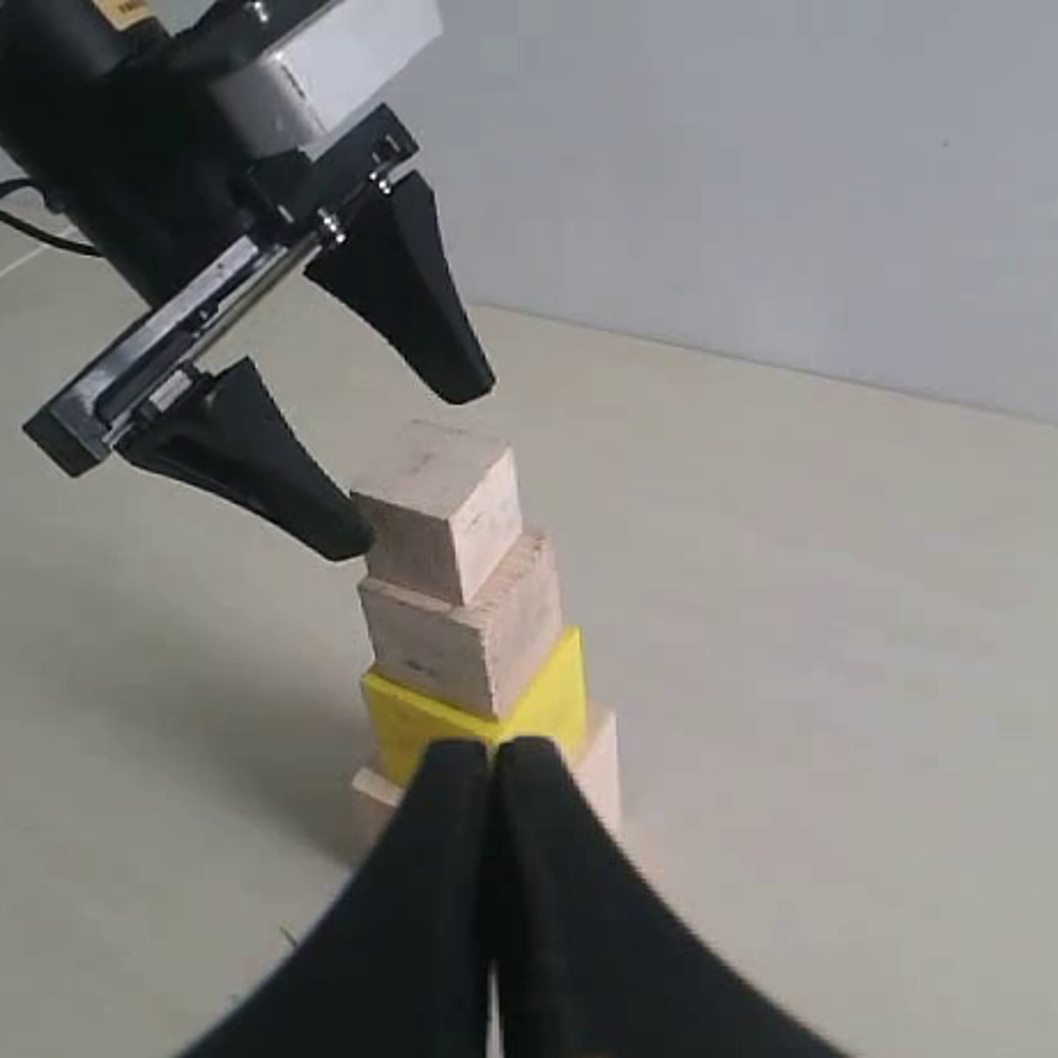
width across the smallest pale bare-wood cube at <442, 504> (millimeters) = 59
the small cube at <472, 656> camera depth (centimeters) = 37.3
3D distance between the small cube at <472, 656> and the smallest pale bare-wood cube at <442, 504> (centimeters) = 5.7
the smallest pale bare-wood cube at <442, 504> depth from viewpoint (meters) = 0.348
